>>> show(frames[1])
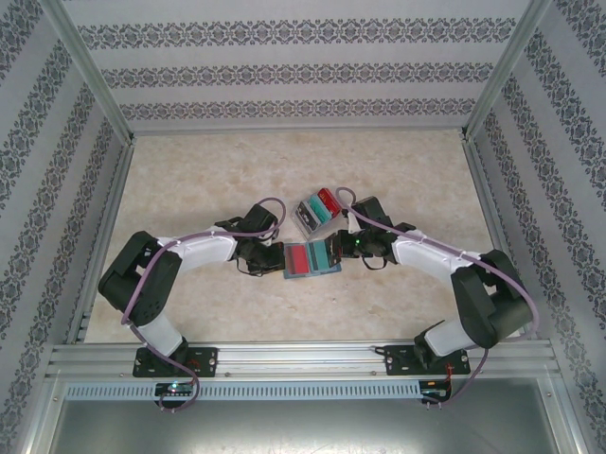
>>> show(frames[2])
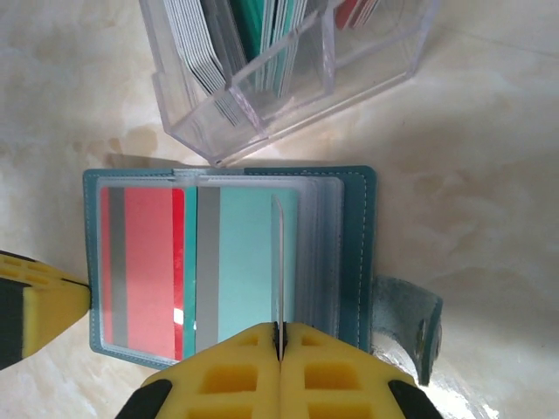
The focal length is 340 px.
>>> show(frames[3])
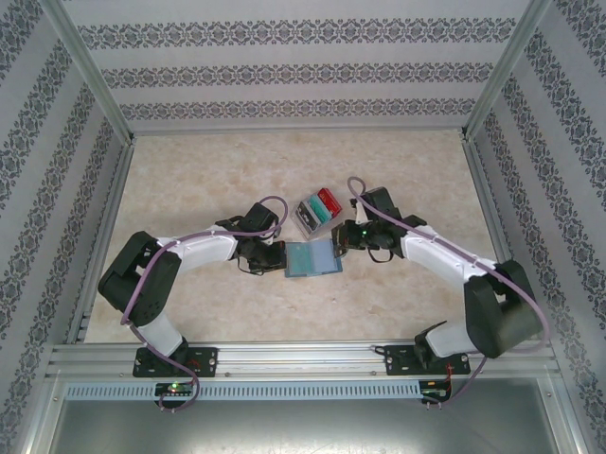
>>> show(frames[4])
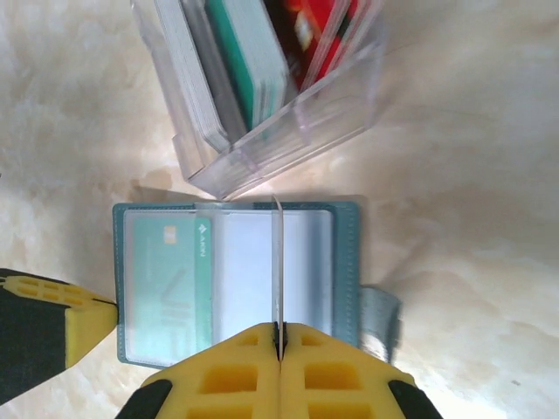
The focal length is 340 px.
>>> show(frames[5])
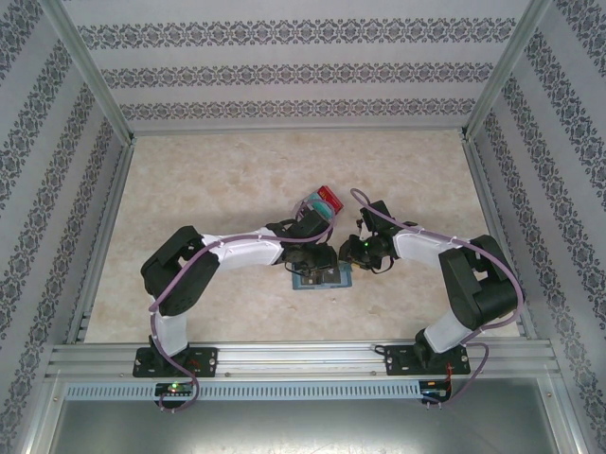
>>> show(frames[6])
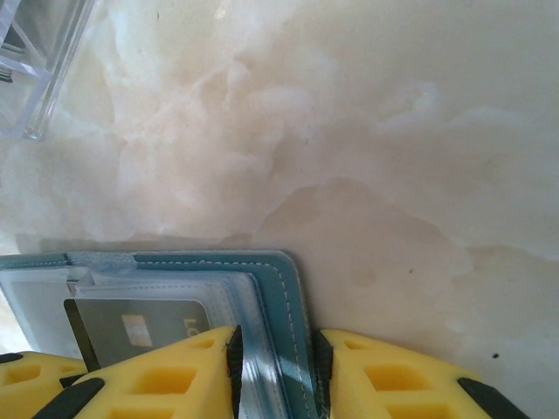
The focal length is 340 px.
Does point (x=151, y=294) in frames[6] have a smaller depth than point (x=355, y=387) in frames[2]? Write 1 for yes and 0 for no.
0
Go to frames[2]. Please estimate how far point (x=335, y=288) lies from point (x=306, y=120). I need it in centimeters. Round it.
Approx. 7 cm
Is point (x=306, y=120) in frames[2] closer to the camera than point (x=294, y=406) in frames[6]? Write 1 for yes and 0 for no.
0
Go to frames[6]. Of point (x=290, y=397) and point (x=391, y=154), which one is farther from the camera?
Point (x=290, y=397)
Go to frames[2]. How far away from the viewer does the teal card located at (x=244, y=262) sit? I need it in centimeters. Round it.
Approx. 14 cm
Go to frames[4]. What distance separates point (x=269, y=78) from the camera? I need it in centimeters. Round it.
Approx. 11 cm
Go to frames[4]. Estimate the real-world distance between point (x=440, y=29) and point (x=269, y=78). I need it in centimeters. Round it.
Approx. 9 cm
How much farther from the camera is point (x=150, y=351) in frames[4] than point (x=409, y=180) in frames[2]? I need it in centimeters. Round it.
9 cm
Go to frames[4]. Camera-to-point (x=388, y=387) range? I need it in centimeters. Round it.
Approx. 6 cm
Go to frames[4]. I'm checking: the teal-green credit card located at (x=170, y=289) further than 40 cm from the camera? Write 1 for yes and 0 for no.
0
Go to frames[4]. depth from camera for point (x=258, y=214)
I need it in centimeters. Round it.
Approx. 18 cm
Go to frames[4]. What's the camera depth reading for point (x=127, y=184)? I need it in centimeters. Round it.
Approx. 24 cm
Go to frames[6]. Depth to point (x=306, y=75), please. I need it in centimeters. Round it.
Approx. 7 cm
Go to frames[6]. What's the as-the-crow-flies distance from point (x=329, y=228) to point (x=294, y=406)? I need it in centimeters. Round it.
Approx. 5 cm
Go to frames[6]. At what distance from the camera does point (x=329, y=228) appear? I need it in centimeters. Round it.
Approx. 8 cm
